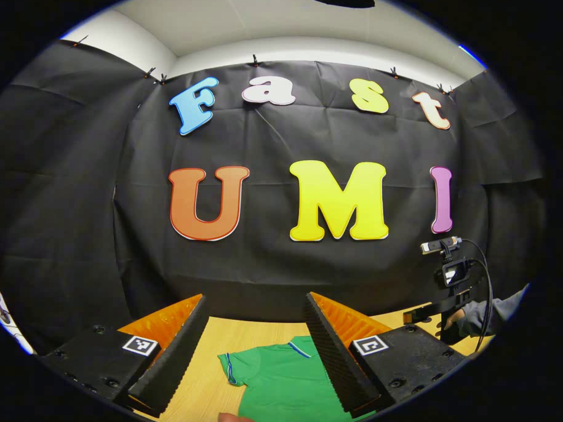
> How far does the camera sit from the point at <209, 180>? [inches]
Approximately 26.2in.
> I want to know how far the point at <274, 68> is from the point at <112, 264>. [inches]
Approximately 49.2in.
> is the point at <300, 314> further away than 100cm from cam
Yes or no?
No.
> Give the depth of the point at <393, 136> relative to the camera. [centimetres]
Approximately 64.9cm.
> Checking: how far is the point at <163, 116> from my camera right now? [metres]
Approximately 0.709m.
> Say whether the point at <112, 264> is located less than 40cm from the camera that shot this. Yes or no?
No.
